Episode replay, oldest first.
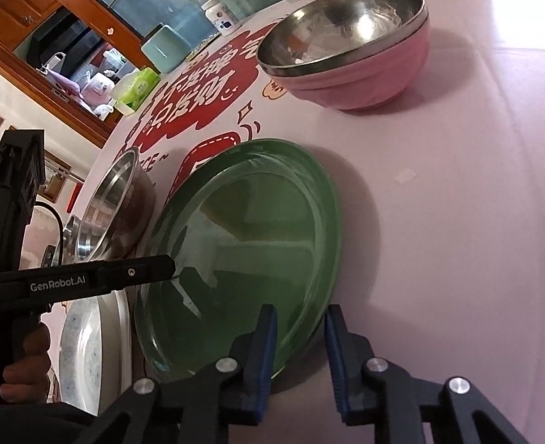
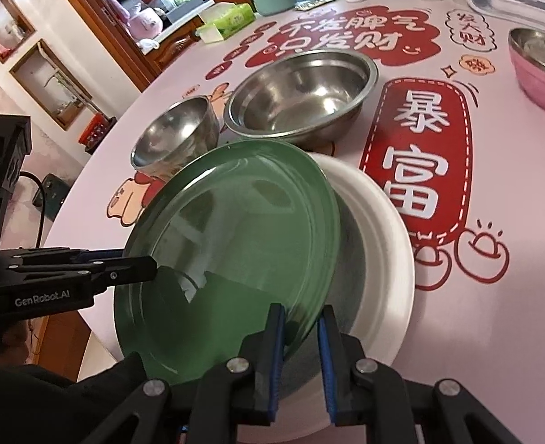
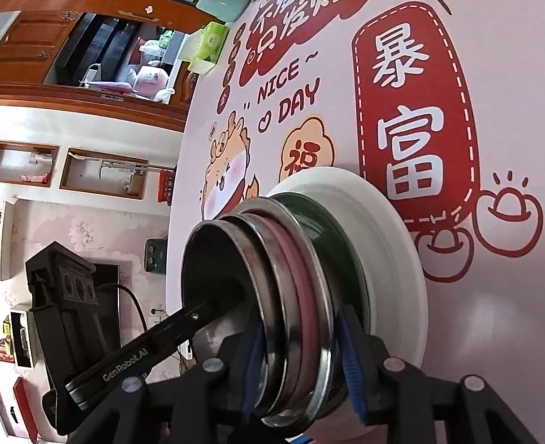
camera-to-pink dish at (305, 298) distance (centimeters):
11.0
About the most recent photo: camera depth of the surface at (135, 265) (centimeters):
174.3
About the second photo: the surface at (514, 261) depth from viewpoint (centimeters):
12.9
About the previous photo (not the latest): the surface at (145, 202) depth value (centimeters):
32.6
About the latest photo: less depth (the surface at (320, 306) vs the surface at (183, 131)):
surface at (320, 306)
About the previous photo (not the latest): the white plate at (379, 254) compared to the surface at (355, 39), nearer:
white plate at (379, 254)
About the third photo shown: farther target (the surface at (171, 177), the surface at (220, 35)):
surface at (171, 177)
